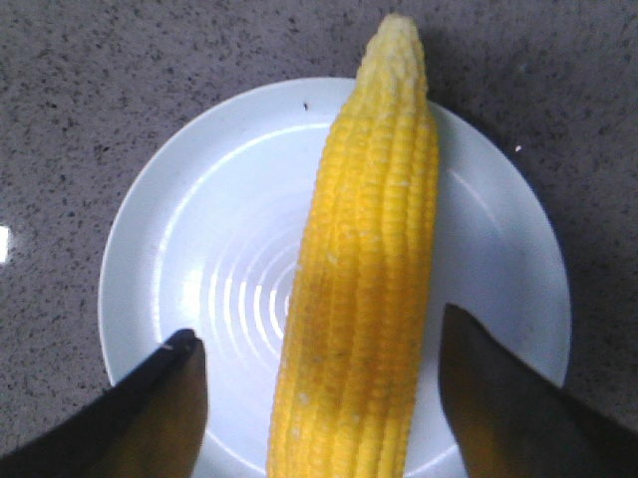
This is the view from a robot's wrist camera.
Question: Please tell me the depth of point (316, 232) as seen from the camera.
Answer: 17.0 centimetres

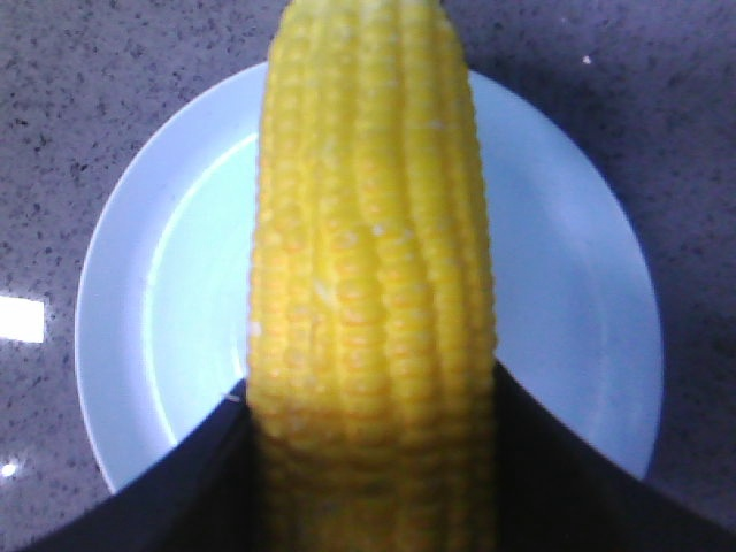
Question: Please tell me the depth of point (707, 258) as seen from the camera.
Answer: 17.2 centimetres

